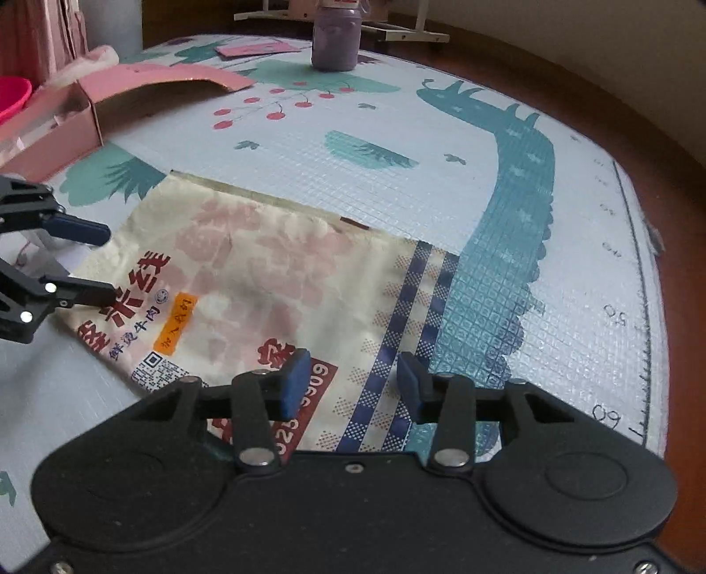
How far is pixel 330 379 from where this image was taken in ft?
0.527

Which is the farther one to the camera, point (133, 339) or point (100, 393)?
point (133, 339)

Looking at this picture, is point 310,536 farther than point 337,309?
No

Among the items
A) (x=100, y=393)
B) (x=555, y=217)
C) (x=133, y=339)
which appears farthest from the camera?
(x=555, y=217)

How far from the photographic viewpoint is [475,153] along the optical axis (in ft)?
1.129

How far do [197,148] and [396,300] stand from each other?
10.31 inches

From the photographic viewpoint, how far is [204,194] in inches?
9.46

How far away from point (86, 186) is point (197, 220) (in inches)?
6.87

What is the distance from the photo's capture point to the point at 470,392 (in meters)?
0.082

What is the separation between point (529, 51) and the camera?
90.5 centimetres

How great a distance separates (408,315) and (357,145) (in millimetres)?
209

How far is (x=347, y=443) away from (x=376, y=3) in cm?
124.8

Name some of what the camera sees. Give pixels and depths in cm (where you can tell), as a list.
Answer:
- purple bottle (336, 40): 46.2 cm
- pink cardboard box (65, 115)
- bag (264, 264): 20.3 cm
- pink bowl (13, 94)

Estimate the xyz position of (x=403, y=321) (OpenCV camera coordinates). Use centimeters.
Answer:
(2.9, 2.1, 18.8)

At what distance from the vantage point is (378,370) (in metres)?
0.168

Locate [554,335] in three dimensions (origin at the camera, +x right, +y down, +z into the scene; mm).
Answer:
(138, 35, 192)

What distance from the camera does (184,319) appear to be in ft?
0.561

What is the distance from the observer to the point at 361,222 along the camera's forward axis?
239mm
